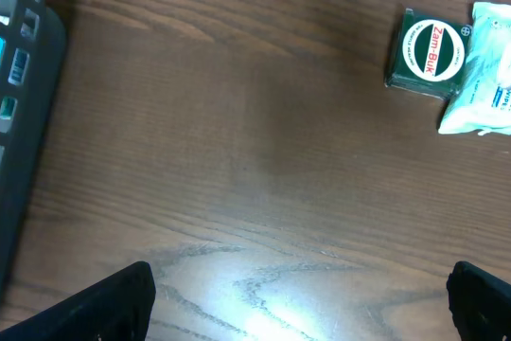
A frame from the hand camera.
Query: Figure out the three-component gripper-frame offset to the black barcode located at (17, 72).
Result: I can touch the black barcode located at (17, 72) with my fingertips by moving 21 cm to the left, 4 cm up and 16 cm forward.
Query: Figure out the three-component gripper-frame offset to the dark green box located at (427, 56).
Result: I can touch the dark green box with my fingertips by moving 11 cm to the right, 4 cm up and 21 cm forward.
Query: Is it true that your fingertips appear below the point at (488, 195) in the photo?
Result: Yes.
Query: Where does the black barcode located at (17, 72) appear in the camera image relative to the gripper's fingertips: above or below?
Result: The black barcode located at (17, 72) appears above the gripper's fingertips in the camera image.
